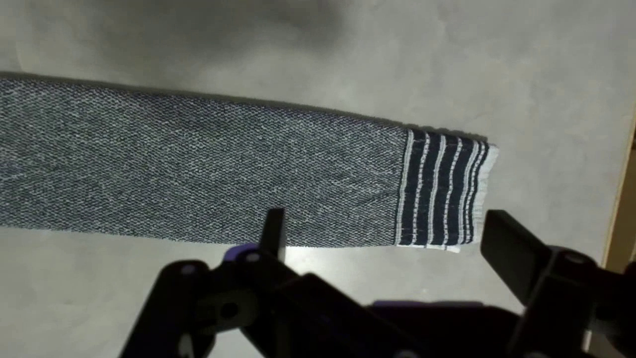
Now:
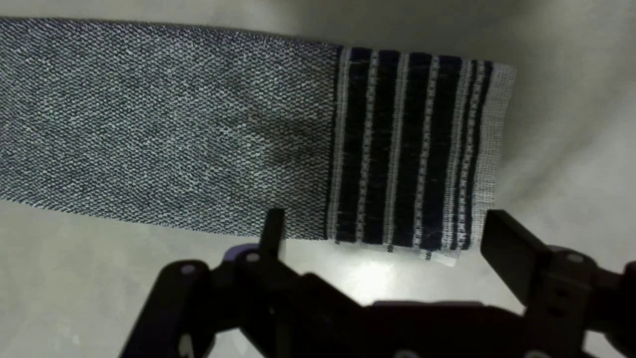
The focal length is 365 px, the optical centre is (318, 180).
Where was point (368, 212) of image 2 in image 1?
[418, 227]
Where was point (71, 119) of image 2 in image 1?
[211, 174]
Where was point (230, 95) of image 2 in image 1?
[338, 159]
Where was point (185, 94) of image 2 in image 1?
[304, 157]
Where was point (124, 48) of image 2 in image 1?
[260, 125]
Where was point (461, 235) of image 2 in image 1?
[468, 237]
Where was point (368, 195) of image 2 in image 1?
[418, 217]
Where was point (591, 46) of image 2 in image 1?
[528, 131]
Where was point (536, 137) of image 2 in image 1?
[500, 179]
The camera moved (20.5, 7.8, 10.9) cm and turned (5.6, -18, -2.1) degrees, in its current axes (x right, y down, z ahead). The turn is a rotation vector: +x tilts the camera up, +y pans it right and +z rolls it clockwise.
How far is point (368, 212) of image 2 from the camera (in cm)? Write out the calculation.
In image 1: (418, 227)
Lens distortion: small
Without the rotation = (418, 227) rotated by (-5.6, 18, 2.1) degrees = (559, 281)
Parallax in x = 559 - 368 = 191 px
Pixels from centre = 559 - 318 = 241 px
Depth = (focal length × move right - pixels from centre × move ahead) / parallax = (365 × 20.5 - 241 × 10.9) / 191 = (7482.5 - 2626.9) / 191 = 4855.6 / 191 = 25.4 cm
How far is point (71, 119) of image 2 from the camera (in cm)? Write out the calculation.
In image 1: (211, 174)
Lens distortion: small
Without the rotation = (211, 174) rotated by (-5.6, 18, 2.1) degrees = (328, 208)
Parallax in x = 328 - 71 = 257 px
Pixels from centre = 328 - 318 = 10 px
Depth = (focal length × move right - pixels from centre × move ahead) / parallax = (365 × 20.5 - 10 × 10.9) / 257 = (7482.5 - 109) / 257 = 7373.5 / 257 = 28.7 cm
